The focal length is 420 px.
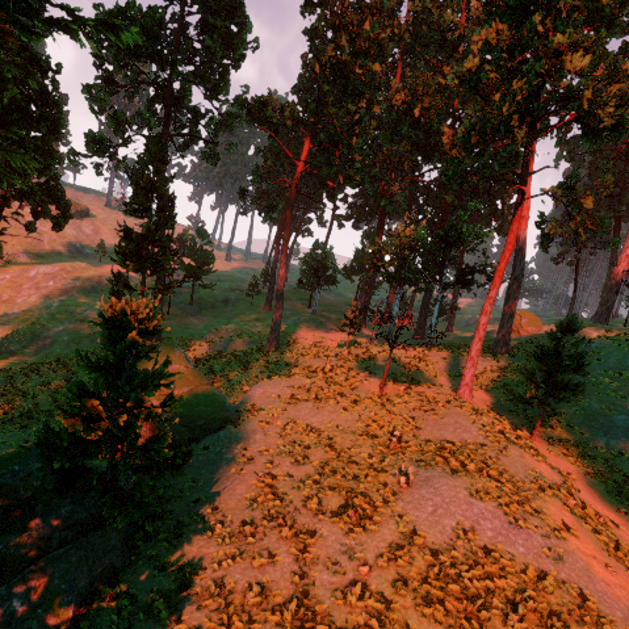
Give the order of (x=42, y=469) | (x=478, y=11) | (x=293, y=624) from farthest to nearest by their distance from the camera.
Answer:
(x=478, y=11), (x=42, y=469), (x=293, y=624)

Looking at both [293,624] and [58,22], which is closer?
[293,624]

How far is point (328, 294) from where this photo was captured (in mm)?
72634

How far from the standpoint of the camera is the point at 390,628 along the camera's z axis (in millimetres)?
9605

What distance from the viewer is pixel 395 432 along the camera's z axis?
54.3 ft

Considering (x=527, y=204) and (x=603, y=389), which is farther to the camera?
(x=527, y=204)

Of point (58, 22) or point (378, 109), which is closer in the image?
point (58, 22)

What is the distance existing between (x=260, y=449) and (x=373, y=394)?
22.5ft

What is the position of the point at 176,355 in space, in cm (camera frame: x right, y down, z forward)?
(-775, 240, 2323)

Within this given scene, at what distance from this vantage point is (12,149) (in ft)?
94.1

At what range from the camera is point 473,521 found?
497 inches

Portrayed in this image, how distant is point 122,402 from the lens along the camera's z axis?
13.0 m

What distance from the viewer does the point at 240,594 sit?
35.6 feet

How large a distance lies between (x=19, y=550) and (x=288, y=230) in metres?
27.4

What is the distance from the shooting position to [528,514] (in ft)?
43.2

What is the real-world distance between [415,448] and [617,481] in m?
10.7

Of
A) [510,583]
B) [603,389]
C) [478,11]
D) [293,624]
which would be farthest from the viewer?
[603,389]

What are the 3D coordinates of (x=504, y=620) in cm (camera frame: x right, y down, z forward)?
(482, 777, 1000)

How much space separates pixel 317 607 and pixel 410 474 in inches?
213

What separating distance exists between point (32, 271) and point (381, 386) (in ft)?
155

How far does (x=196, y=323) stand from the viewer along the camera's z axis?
4392 cm

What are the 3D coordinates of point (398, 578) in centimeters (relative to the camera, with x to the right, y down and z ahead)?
(230, 727, 1088)

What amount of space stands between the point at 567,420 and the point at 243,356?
2185 centimetres
